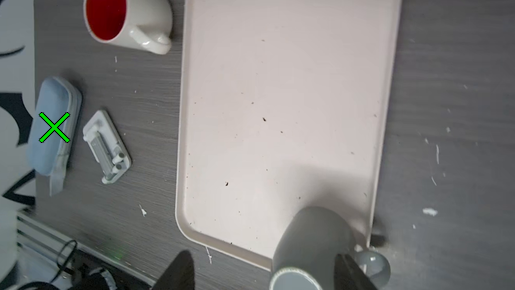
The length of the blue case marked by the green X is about 7.0 inches.
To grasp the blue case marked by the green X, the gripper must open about 3.0 inches.
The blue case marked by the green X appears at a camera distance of 18.2 inches.
